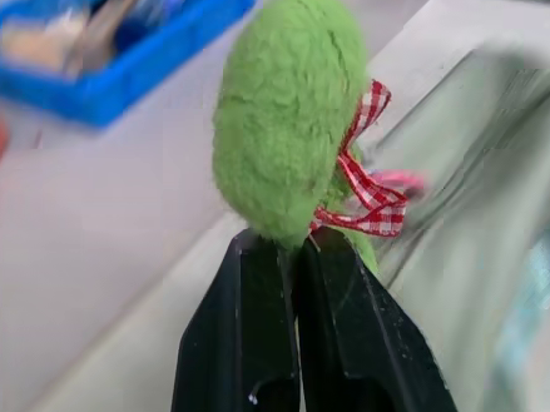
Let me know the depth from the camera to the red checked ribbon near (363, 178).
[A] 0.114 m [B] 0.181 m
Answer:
A
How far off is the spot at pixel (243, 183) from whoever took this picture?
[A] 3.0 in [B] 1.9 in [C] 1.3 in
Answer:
A
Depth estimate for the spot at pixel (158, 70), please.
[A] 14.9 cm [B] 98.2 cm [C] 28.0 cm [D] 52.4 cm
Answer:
D
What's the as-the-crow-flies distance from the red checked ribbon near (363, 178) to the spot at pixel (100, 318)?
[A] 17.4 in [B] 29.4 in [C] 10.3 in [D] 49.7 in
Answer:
C
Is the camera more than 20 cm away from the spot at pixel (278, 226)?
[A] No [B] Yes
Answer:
A
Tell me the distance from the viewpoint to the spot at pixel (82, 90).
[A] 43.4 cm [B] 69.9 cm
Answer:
A
